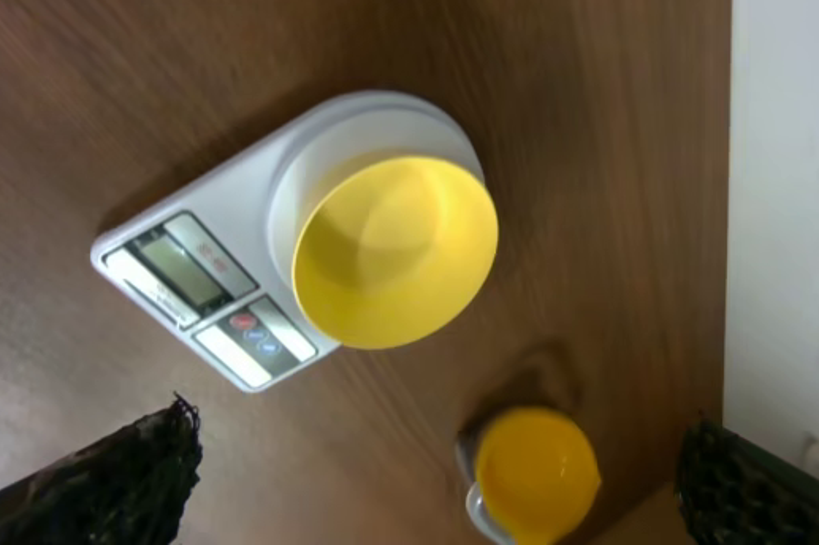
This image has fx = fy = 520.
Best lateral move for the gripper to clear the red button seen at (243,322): right.
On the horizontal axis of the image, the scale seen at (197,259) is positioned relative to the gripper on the left.
